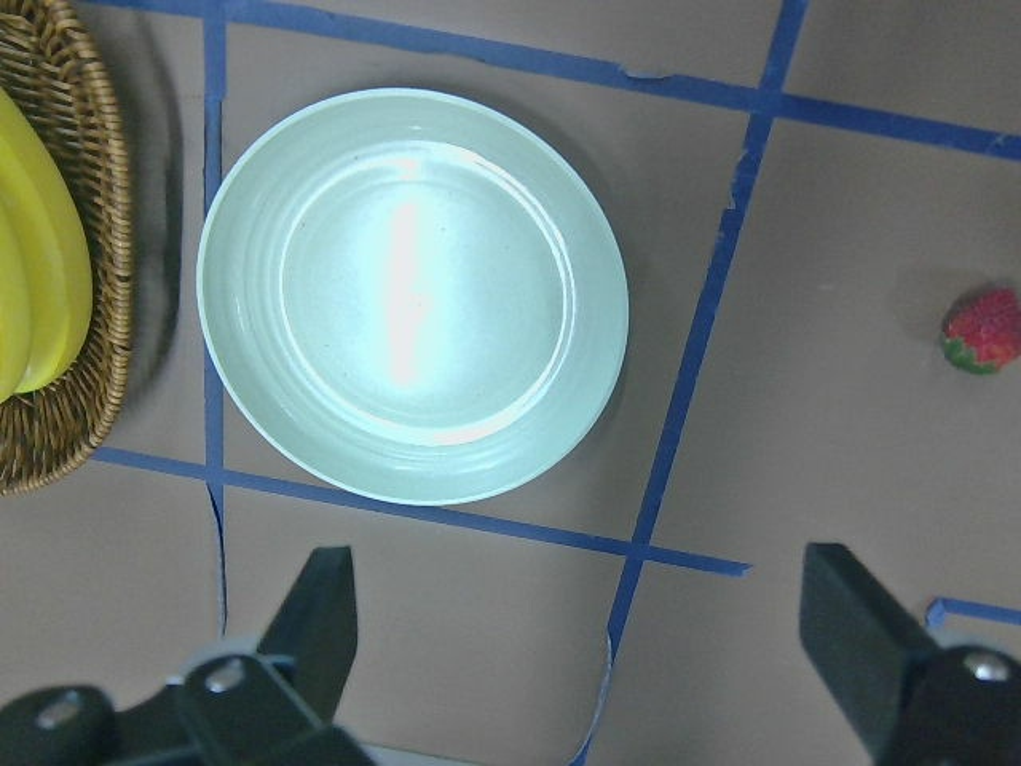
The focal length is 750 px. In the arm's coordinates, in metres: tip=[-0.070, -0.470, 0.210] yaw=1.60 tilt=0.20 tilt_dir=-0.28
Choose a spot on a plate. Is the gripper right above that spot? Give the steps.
Plate: pixel (412, 288)
Where the gripper would land: (581, 298)
Gap right in the image ≈ -0.080 m
Gap up in the image ≈ 0.003 m
Image right, in the arm's axes = (cos(yaw), sin(yaw)) = (cos(1.60), sin(1.60)) = (-0.029, 1.000)
Image up, in the arm's axes = (-sin(yaw), cos(yaw)) = (-1.000, -0.029)
Move = gap right · image right + gap up · image up = -0.080 · (-0.029, 1.000) + 0.003 · (-1.000, -0.029) = (-0.001, -0.080) m
Target = tip + move = (-0.070, -0.470) + (-0.001, -0.080) = (-0.071, -0.550) m
Distance to move = √((-0.001)² + (-0.080)²) = 0.080 m
Lined up (within 0.02 m)? 0.080 ≥ 0.02, so no
